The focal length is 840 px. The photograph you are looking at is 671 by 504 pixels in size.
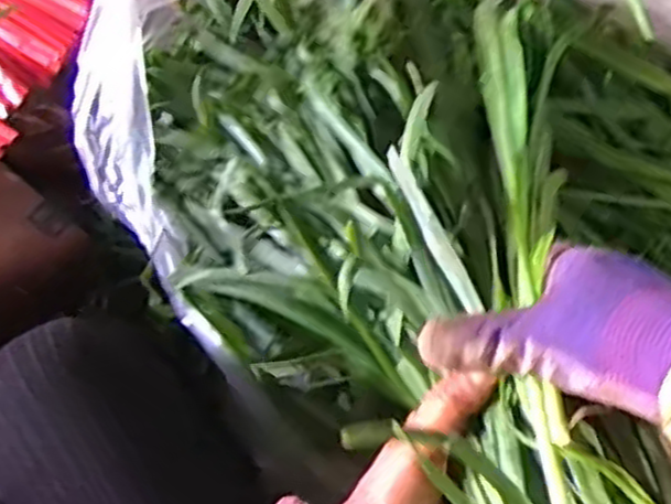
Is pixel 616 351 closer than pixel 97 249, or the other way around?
pixel 616 351

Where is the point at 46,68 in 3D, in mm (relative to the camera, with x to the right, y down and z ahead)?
(-235, -151, 701)

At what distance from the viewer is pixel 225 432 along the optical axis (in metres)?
0.640

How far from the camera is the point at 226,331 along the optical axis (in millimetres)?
564

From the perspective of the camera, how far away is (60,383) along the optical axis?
538mm

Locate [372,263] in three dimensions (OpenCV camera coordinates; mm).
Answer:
(19, 5, 406)

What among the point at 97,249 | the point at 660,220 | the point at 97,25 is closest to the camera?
the point at 660,220

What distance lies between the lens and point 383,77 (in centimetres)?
48.6

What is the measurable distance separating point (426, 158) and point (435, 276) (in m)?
0.073

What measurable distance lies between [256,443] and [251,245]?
0.651 ft

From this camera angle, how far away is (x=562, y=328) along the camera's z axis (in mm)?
320

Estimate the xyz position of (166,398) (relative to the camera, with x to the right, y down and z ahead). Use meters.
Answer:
(-0.115, 0.101, 0.593)

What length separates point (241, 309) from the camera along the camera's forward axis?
61.7cm

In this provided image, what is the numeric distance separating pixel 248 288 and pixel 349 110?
119mm

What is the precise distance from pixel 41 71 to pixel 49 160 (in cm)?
40.4

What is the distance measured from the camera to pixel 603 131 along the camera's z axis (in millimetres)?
566

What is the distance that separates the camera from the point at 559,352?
1.040 feet

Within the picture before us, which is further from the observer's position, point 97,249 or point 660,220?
point 97,249

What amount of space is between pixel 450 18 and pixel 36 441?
398 millimetres

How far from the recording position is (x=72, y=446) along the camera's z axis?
0.569 meters

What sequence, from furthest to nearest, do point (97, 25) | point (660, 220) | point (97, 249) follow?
point (97, 249) → point (97, 25) → point (660, 220)

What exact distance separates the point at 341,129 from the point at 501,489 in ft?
0.698

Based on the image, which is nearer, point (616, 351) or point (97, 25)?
point (616, 351)
